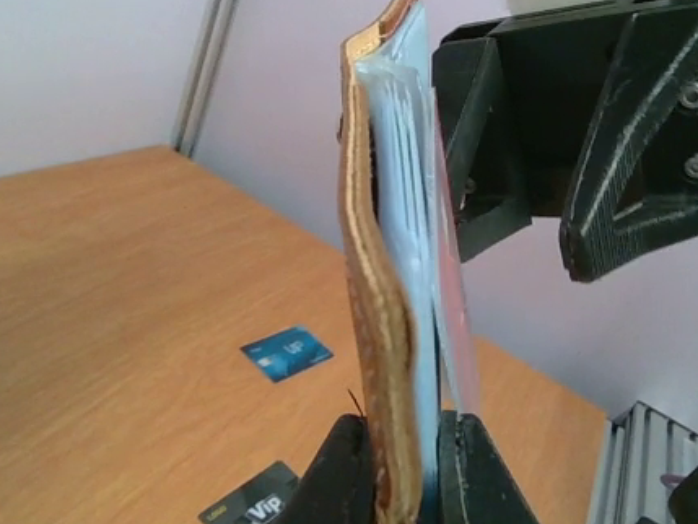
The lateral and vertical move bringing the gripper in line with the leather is 3 mm left and 27 mm up.
